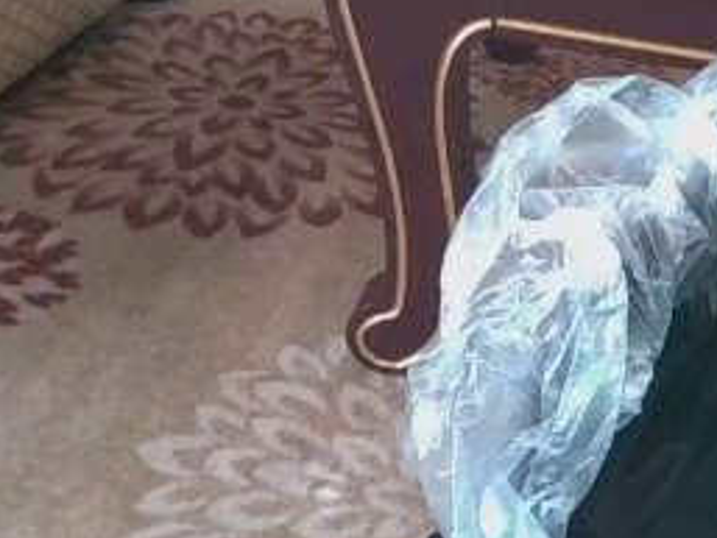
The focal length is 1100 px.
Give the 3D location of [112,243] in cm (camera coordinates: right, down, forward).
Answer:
(-23.6, -2.4, 108.5)

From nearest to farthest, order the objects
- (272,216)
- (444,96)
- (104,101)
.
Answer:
(444,96), (272,216), (104,101)

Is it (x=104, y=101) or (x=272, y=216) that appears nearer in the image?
(x=272, y=216)

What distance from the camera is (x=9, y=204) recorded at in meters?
1.13

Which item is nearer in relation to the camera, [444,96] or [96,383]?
[444,96]

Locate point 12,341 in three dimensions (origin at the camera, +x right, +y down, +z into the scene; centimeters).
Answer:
(-29.1, 6.2, 95.2)

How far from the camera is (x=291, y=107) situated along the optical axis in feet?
4.46

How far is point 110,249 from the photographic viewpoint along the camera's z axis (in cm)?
107.5

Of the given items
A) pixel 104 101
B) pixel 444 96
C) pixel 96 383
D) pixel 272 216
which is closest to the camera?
pixel 444 96

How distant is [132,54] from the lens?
1.46 metres

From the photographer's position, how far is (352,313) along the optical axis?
0.93 metres

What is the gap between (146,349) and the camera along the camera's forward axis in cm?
95.1

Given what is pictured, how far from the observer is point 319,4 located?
1639 millimetres

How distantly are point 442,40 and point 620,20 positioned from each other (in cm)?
12.5

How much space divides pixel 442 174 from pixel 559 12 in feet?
0.52

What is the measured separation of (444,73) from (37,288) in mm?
445

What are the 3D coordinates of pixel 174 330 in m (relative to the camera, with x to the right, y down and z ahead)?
(-0.159, 0.054, 0.975)

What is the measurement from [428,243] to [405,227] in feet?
0.07

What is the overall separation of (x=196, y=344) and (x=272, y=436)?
0.445 feet

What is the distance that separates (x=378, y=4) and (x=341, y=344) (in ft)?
1.06

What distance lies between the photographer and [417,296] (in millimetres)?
898

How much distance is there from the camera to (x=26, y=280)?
1.03 metres

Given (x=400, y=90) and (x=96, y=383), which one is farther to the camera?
(x=96, y=383)
